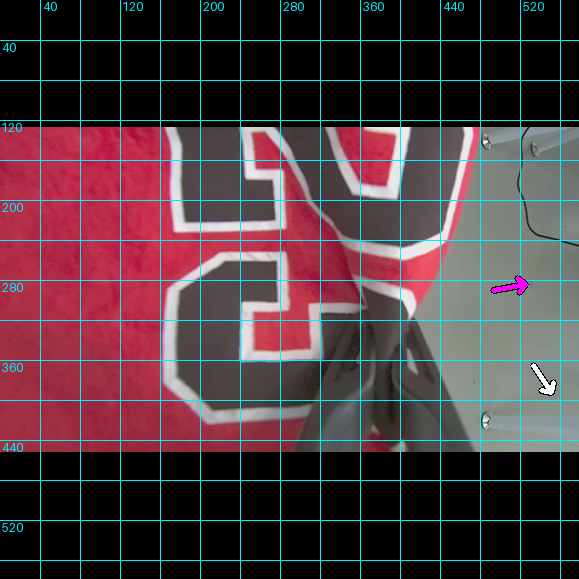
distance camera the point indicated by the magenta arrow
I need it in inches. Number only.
39
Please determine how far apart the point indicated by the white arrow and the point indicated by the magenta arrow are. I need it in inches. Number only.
13
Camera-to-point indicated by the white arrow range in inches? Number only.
39
